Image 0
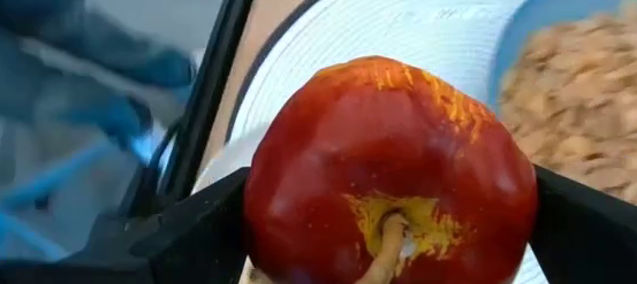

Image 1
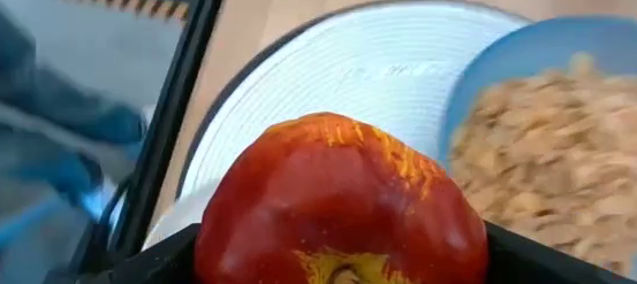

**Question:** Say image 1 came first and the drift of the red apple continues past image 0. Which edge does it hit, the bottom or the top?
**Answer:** the top

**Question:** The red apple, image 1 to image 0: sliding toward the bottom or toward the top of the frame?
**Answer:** toward the top

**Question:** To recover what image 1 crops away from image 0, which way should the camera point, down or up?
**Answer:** down

